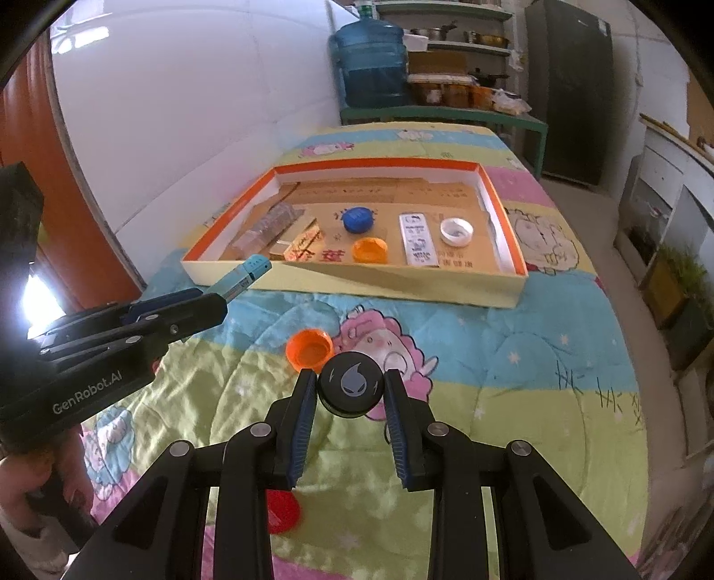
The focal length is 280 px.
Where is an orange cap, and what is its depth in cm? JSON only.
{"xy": [308, 349], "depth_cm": 18.0}
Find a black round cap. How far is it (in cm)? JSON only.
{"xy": [350, 383], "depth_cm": 11.6}
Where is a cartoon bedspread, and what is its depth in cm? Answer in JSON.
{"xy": [541, 371], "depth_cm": 14.7}
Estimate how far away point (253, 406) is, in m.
0.161
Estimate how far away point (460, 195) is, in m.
0.295
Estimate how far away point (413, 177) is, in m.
0.338
